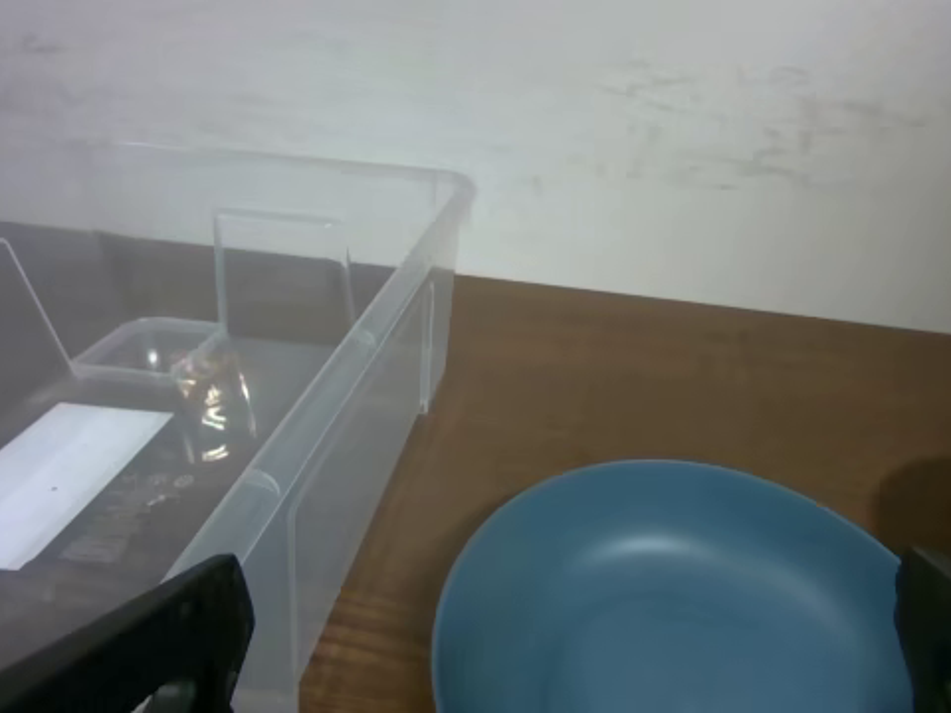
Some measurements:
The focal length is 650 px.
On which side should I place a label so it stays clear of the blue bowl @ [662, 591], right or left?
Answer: Left
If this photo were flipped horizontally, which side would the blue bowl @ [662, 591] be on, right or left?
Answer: Left
